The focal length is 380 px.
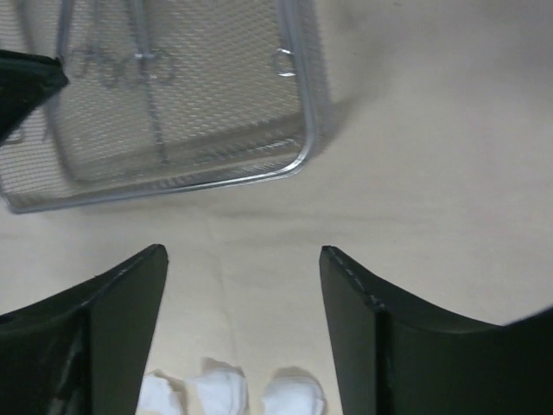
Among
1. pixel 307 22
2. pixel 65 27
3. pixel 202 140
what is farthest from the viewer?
pixel 65 27

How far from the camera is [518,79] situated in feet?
0.734

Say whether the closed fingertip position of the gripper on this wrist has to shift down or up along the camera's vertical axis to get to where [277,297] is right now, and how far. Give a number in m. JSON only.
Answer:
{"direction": "down", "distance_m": 0.062}

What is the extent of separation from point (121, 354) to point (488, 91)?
0.242m

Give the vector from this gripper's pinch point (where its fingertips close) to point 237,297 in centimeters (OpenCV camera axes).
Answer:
(-2.5, 6.8, 20.6)

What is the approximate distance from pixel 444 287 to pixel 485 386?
0.795ft

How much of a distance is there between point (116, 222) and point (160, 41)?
194 millimetres

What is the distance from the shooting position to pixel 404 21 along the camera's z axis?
24.1 centimetres

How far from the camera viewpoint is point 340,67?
26.4 centimetres

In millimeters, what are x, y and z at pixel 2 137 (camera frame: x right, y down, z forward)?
(-172, -44, 224)

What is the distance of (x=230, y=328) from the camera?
0.367m

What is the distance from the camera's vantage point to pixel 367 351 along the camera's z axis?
0.287ft

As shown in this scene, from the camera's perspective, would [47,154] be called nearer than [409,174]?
No

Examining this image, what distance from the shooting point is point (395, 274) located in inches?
11.17

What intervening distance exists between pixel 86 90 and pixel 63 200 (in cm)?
11.5

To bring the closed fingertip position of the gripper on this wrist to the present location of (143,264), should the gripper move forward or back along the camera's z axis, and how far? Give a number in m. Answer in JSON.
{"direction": "back", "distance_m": 0.032}

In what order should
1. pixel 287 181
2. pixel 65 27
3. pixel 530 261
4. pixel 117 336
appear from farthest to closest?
pixel 65 27
pixel 287 181
pixel 530 261
pixel 117 336

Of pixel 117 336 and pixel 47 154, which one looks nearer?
pixel 117 336

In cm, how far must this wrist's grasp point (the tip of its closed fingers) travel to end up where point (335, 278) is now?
4.3

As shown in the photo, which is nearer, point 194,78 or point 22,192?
point 194,78

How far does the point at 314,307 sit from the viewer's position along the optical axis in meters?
0.320

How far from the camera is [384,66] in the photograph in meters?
0.252

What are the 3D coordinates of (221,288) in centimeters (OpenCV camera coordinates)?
(-5.3, 7.8, 36.0)

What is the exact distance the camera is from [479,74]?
0.231 m

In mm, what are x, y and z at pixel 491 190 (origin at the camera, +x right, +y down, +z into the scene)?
(136, -11, 244)

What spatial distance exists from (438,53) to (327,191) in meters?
0.117

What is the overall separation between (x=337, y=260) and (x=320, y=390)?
263 millimetres
